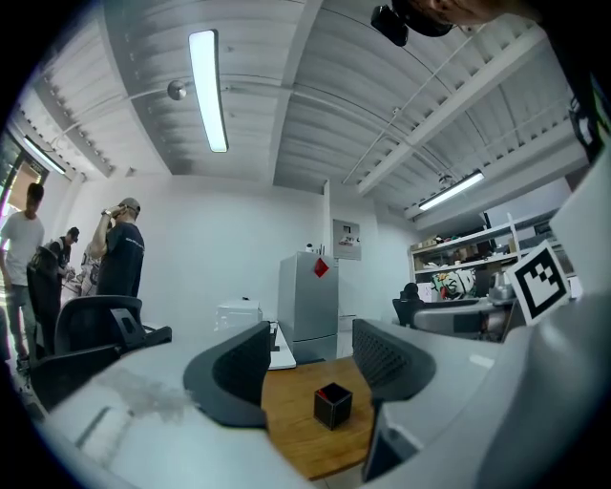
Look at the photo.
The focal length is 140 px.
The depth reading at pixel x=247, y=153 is 5.7 feet.
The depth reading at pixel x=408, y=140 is 4.1 feet.
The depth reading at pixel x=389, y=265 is 7.8 feet.
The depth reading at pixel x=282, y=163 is 6.4 feet.
